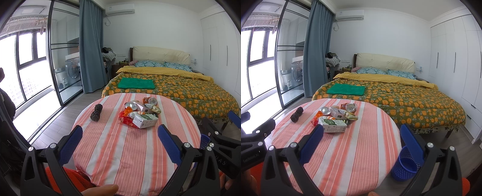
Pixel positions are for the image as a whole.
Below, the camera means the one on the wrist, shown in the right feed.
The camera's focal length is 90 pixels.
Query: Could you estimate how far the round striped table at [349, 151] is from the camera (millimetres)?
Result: I'd estimate 309 millimetres.
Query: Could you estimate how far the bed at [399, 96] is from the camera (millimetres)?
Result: I'd estimate 833 millimetres.
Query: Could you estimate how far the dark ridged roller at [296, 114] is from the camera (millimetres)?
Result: I'd estimate 424 millimetres.
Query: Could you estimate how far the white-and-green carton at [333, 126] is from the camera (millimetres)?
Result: I'd estimate 347 millimetres.
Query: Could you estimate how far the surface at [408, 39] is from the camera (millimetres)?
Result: I'd estimate 2028 millimetres.
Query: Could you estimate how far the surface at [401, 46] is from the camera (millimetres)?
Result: I'd estimate 2169 millimetres.
